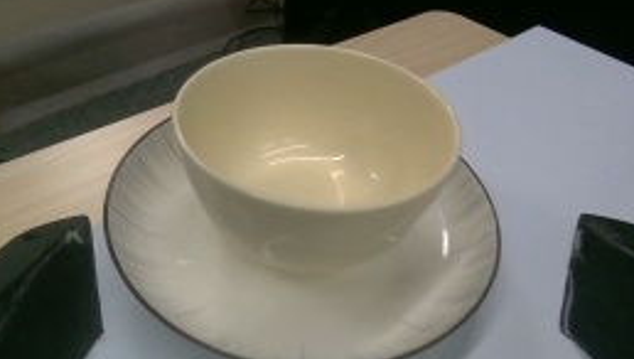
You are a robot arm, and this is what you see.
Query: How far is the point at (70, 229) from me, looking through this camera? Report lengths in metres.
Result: ~0.083 metres
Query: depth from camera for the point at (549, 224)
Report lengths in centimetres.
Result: ~29.9 centimetres
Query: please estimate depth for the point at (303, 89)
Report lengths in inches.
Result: ~10.7 inches
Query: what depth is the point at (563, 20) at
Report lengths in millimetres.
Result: ~857 millimetres
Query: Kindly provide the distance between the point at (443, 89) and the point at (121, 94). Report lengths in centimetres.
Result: ~128.4 centimetres
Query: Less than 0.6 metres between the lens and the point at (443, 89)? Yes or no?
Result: Yes
